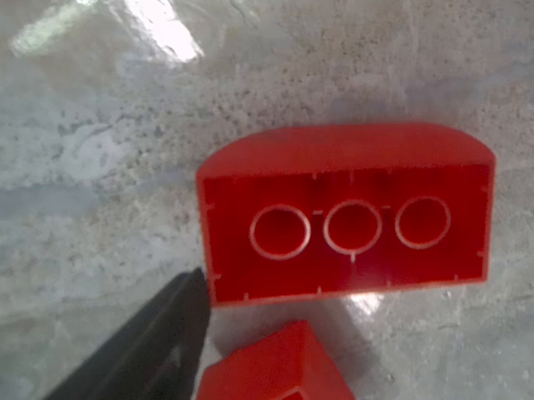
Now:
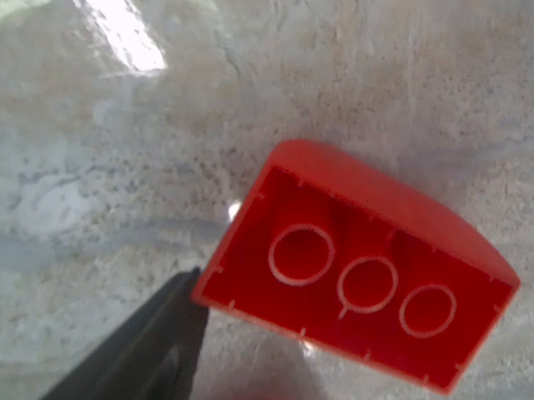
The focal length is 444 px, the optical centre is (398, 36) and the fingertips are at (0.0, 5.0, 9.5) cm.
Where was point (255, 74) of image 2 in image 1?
[259, 16]
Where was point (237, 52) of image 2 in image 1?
out of view
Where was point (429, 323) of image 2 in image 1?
[431, 233]
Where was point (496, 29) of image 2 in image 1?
out of view
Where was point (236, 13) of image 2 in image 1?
out of view
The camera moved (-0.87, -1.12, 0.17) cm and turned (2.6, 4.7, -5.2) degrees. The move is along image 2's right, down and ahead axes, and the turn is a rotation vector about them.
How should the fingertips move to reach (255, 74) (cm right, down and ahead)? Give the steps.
Match in image 1: (259, 16)
Lens distortion: small, but non-square pixels can throw off triangulation
Depth by eye ~ 10.1 cm
Right of the camera = (x - centre x) * depth / focal length = (255 - 398) * 10.1 / 444 = -3.3 cm
Down from the camera = (y - centre y) * depth / focal length = (74 - 36) * 10.1 / 444 = 0.9 cm
From the fingertips = (right, down, depth) - fingertips = (-3.3, 0.9, 10.1) - (0.0, 5.0, 9.5) = (-3.3, -4.1, 0.6) cm
Between the fingers? no
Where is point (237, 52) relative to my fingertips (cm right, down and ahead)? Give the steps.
Match in image 1: out of view, so can't triangulate
Depth by eye ~ 9.9 cm
Right of the camera = (x - centre x) * depth / focal length = (237 - 398) * 9.9 / 444 = -3.6 cm
Down from the camera = (y - centre y) * depth / focal length = (52 - 36) * 9.9 / 444 = 0.4 cm
From the fingertips = (right, down, depth) - fingertips = (-3.6, 0.4, 9.9) - (0.0, 5.0, 9.5) = (-3.6, -4.6, 0.4) cm
Between the fingers? no
